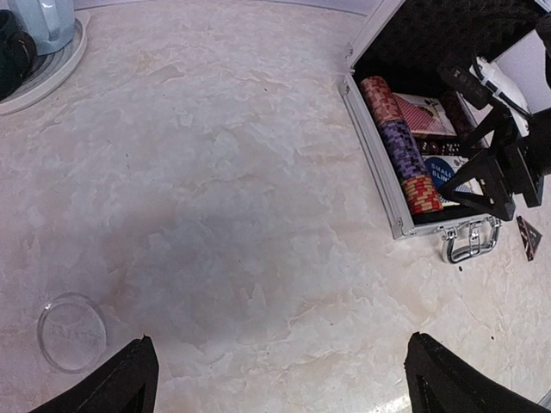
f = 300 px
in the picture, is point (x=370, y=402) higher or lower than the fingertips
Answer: Lower
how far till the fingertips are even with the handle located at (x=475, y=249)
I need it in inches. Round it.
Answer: Roughly 7 in
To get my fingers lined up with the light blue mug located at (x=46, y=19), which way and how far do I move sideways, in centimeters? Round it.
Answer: Left: 24 cm
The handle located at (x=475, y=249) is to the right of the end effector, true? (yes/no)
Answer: Yes
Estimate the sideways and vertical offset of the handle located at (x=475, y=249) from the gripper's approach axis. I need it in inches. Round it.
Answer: Right: 9 in; down: 3 in
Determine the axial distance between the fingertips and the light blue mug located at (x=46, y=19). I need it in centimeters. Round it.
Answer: Roughly 21 cm
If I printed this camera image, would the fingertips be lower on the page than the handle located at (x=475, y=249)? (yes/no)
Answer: Yes
